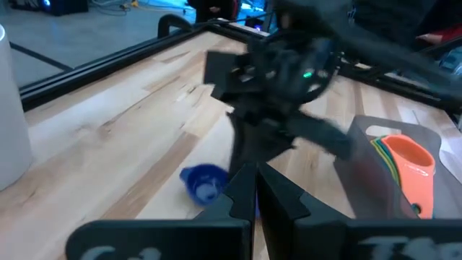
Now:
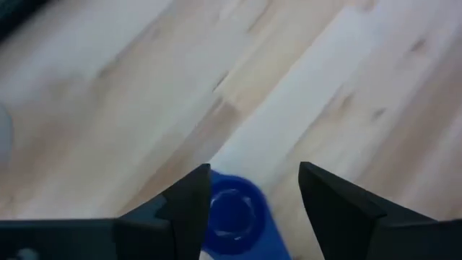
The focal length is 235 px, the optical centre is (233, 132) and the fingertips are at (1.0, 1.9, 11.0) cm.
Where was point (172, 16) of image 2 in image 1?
[148, 100]
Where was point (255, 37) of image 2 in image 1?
[197, 108]
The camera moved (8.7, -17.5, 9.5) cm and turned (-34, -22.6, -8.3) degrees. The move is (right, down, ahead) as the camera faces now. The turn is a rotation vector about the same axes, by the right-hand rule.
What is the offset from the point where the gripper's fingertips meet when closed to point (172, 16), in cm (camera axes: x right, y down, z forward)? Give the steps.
In image 1: (148, 100)
Lens distortion: small
Corrected for the turn = (148, 100) rotated by (34, 22.6, 8.3) degrees = (255, -79)
Shift in y = -79 - 16 = -95 px
Pixels from centre = -79 - 132 = -211 px
Depth = (focal length * move down - pixels from centre * move ahead) / shift = (235 * (-17.5) - (-211) * 9.5) / (-95) = (-4112.5 - (-2004.5)) / (-95) = -2108 / (-95) = 22.2 cm
Right of the camera = (x - centre x) * depth / focal length = (172 - 233) * 22.2 / 235 = -5.8 cm
Down from the camera = (y - centre y) * depth / focal length = (16 - 132) * 22.2 / 235 = -11.0 cm
From the fingertips = (right, down, depth) - fingertips = (-5.8, -11.0, 22.2) - (1.0, 1.9, 11.0) = (-6.8, -12.9, 11.2) cm
If I closed now, would that point be between the fingertips? no
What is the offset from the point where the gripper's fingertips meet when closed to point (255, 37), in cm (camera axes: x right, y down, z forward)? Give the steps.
In image 1: (197, 108)
Lens distortion: small
Corrected for the turn = (197, 108) rotated by (34, 22.6, 8.3) degrees = (316, -68)
Shift in y = -68 - 37 = -105 px
Pixels from centre = -68 - 132 = -200 px
Depth = (focal length * move down - pixels from centre * move ahead) / shift = (235 * (-17.5) - (-200) * 9.5) / (-105) = (-4112.5 - (-1900)) / (-105) = -2212.5 / (-105) = 21.1 cm
Right of the camera = (x - centre x) * depth / focal length = (255 - 233) * 21.1 / 235 = 2.0 cm
Down from the camera = (y - centre y) * depth / focal length = (37 - 132) * 21.1 / 235 = -8.5 cm
From the fingertips = (right, down, depth) - fingertips = (2.0, -8.5, 21.1) - (1.0, 1.9, 11.0) = (1.0, -10.4, 10.1) cm
If I closed now, would that point be between the fingertips? no
